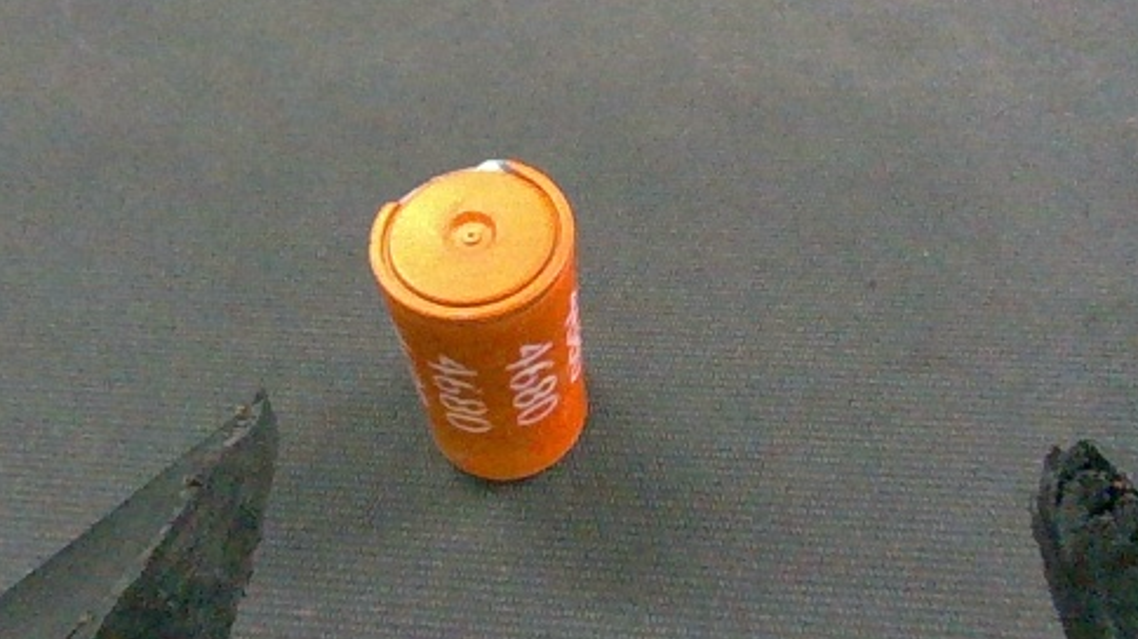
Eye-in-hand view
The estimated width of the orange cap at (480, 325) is 1.6 in.
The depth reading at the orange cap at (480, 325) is 7.9 in.
